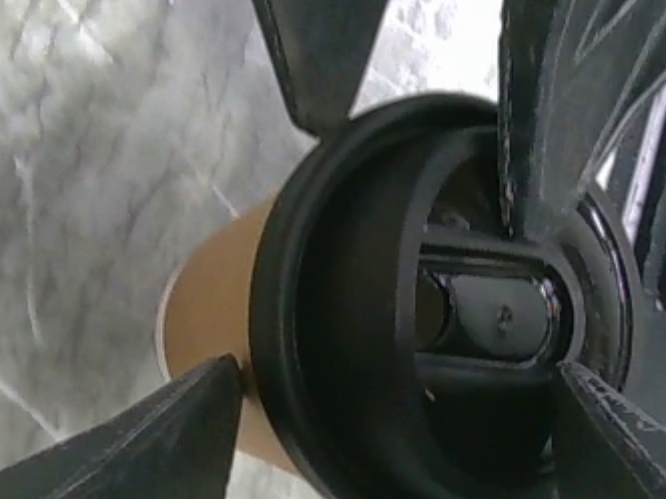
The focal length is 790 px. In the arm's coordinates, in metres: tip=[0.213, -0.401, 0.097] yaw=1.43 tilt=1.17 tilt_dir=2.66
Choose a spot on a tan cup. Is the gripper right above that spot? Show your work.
Tan cup: at (205, 311)
Spot straight below the gripper: (391, 378)
Gap right in the image ≈ -0.021 m
Gap up in the image ≈ 0.015 m
Image right, in the arm's axes = (cos(yaw), sin(yaw)) = (cos(1.43), sin(1.43)) = (0.140, 0.990)
Image up, in the arm's axes = (-sin(yaw), cos(yaw)) = (-0.990, 0.140)
Move = gap right × image right + gap up × image up = -0.021 × (0.140, 0.990) + 0.015 × (-0.990, 0.140) = (-0.018, -0.019) m
Target = tip + move = (0.213, -0.401) + (-0.018, -0.019) = (0.195, -0.420) m
Distance to move = √((-0.018)² + (-0.019)²) = 0.026 m
Lined up (within 0.02 m)? 0.026 ≥ 0.02, so no
